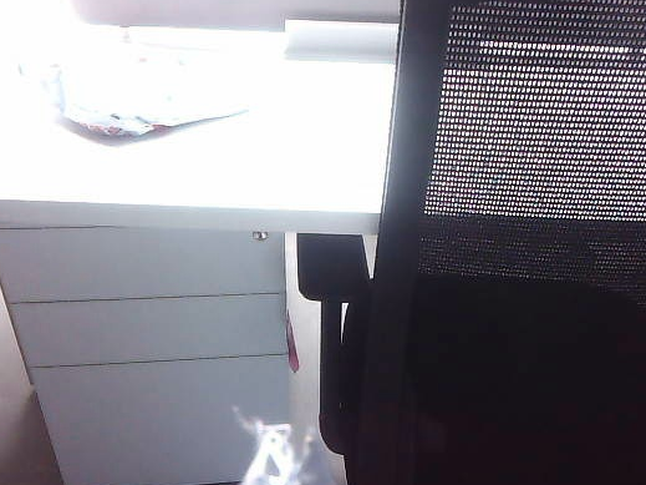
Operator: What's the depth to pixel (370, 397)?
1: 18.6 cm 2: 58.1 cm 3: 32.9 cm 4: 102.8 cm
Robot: 2: 58.1 cm
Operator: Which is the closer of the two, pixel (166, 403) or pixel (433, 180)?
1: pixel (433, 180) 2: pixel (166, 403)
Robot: 1: pixel (433, 180)
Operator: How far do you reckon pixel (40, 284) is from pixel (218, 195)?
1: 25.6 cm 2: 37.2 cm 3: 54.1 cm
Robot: 3: 54.1 cm
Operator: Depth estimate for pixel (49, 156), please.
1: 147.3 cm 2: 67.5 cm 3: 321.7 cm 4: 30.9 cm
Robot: 2: 67.5 cm
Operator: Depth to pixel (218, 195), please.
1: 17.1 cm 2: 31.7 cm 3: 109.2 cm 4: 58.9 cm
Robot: 4: 58.9 cm
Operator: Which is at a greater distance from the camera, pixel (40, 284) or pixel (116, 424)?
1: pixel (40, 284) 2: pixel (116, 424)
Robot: 2: pixel (116, 424)
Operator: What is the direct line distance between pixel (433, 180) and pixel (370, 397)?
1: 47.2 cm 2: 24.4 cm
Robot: 2: 24.4 cm
